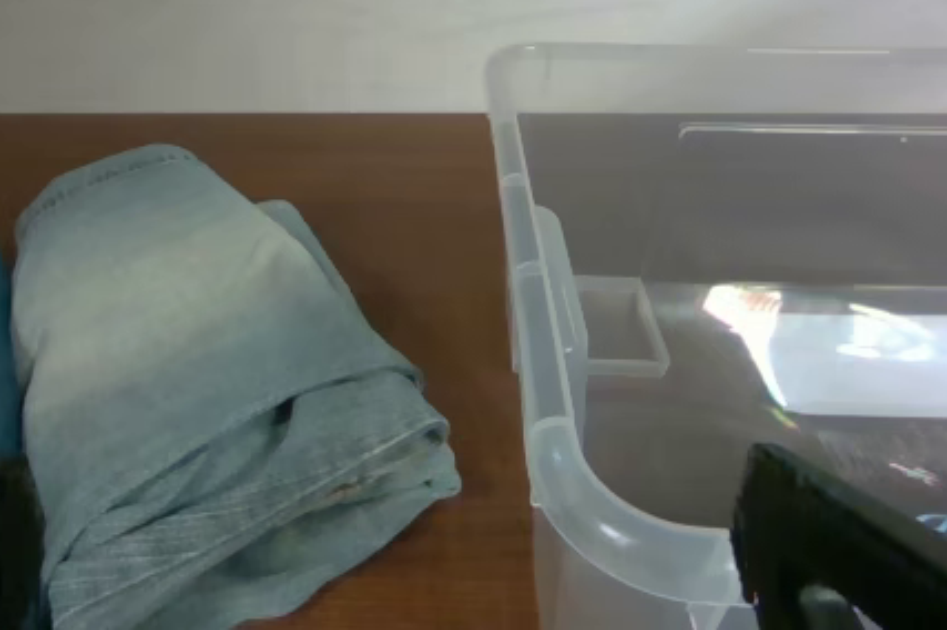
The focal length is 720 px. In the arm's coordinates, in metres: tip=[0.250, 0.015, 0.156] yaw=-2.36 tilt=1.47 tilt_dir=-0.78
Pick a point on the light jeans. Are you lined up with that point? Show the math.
Light jeans: pixel (238, 431)
Where the gripper would land if it went straight down: below the picture
Offset right in the picture ≈ -0.058 m
Offset up in the picture ≈ 0.119 m
Picture right, in the arm's axes = (cos(yaw), sin(yaw)) = (cos(-2.36), sin(-2.36)) = (-0.710, -0.704)
Picture up, in the arm's axes = (-sin(yaw), cos(yaw)) = (0.704, -0.710)
Move = offset right * picture right + offset up * picture up = -0.058 * (-0.710, -0.704) + 0.119 * (0.704, -0.710) = (0.125, -0.044) m
Goal = tip + move = (0.250, 0.015) + (0.125, -0.044) = (0.375, -0.029) m
Distance to move = sqrt(0.125^2 + (-0.044)^2) = 0.133 m
Lined up (within 0.02 m)? 0.133 >= 0.02, so no
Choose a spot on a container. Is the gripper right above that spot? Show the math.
Container: pixel (803, 218)
Where the gripper would land if it went straight down: below the picture
Offset right in the picture ≈ 0.214 m
Offset up in the picture ≈ 0.264 m
Picture right, in the arm's axes = (cos(yaw), sin(yaw)) = (cos(-2.36), sin(-2.36)) = (-0.710, -0.704)
Picture up, in the arm's axes = (-sin(yaw), cos(yaw)) = (0.704, -0.710)
Move = offset right * picture right + offset up * picture up = 0.214 * (-0.710, -0.704) + 0.264 * (0.704, -0.710) = (0.034, -0.338) m
Goal = tip + move = (0.250, 0.015) + (0.034, -0.338) = (0.284, -0.323) m
Distance to move = sqrt(0.034^2 + (-0.338)^2) = 0.340 m
Lined up (within 0.02 m)? 0.340 >= 0.02, so no
